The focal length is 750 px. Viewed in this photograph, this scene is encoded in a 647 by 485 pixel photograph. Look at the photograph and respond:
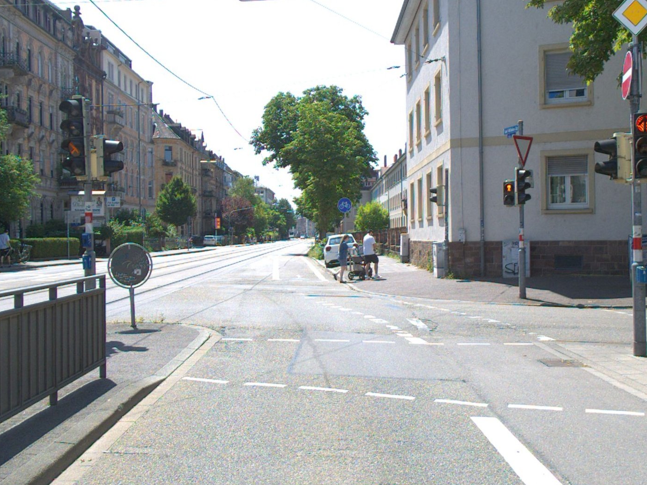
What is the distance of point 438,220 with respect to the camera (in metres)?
26.1

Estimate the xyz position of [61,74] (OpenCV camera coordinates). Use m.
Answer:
(-22.35, -13.73, 64.06)

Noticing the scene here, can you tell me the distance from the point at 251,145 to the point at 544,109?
40730mm

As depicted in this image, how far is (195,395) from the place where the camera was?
7.17m

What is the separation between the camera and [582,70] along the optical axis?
16.1 meters

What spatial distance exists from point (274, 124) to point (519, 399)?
53871 mm

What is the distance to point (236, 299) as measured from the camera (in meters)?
18.0

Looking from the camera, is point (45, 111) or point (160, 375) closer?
point (160, 375)

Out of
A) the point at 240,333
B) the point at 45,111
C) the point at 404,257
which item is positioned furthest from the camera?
the point at 45,111

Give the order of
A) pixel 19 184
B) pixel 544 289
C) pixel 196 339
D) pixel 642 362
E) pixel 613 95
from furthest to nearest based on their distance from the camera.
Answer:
pixel 19 184 > pixel 613 95 > pixel 544 289 > pixel 196 339 > pixel 642 362

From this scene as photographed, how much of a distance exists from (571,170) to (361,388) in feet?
54.0

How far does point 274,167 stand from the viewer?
65.9 m

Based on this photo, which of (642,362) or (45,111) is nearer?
(642,362)

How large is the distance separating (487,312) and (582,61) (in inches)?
226

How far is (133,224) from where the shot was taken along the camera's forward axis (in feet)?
220

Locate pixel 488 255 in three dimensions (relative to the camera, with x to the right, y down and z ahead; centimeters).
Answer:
(506, 39, 2293)

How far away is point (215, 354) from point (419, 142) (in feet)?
71.6

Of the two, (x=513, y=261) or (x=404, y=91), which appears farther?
(x=404, y=91)

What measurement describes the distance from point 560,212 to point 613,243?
5.67 ft

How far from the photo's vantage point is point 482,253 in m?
22.9

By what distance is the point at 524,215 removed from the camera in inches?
890

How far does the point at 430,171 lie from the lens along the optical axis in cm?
2764

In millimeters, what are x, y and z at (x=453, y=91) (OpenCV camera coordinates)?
(4035, -4464, 23206)
